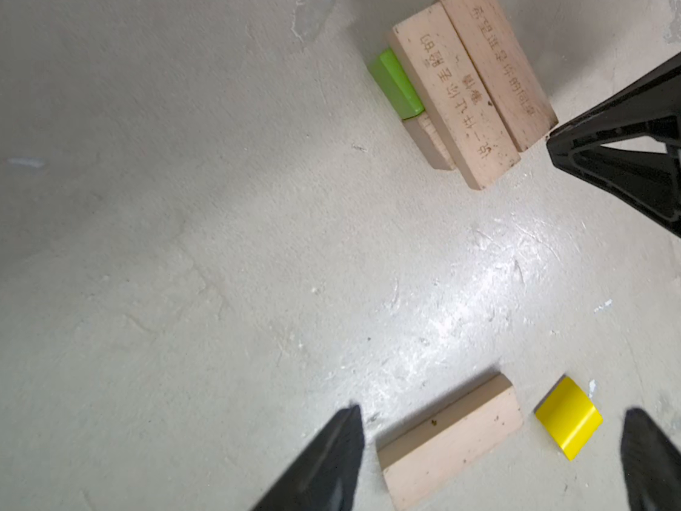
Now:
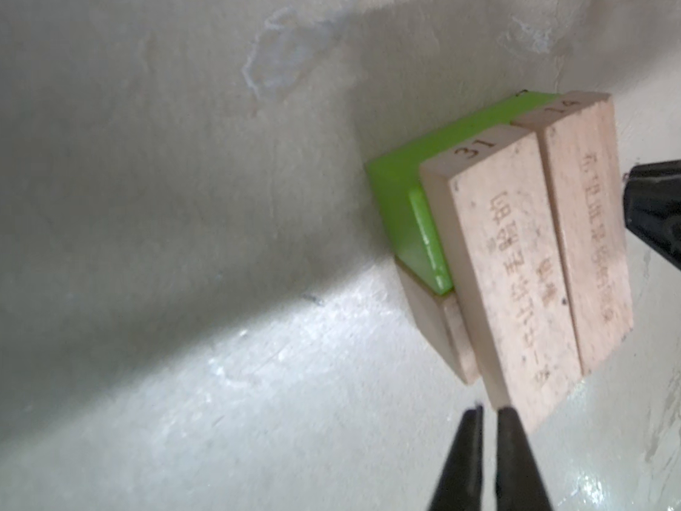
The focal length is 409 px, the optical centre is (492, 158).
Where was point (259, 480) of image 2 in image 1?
[358, 256]
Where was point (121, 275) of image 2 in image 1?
[263, 138]
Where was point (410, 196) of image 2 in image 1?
[381, 58]
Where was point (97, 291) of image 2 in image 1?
[255, 147]
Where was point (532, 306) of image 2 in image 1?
[465, 103]
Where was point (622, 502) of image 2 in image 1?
[668, 320]
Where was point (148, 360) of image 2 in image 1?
[285, 182]
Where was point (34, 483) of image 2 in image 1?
[252, 242]
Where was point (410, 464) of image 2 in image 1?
[453, 259]
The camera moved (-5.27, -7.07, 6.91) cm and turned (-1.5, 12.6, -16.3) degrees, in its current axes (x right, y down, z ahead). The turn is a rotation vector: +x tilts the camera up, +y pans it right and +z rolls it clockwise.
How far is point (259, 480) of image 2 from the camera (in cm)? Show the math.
Same point in image 1: (358, 256)
Lens distortion: small, but non-square pixels can throw off triangulation
Depth by eye ≈ 11.4 cm
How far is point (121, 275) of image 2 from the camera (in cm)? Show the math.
Same point in image 1: (263, 138)
Lens distortion: small, but non-square pixels can throw off triangulation
Depth by eye ≈ 8.8 cm
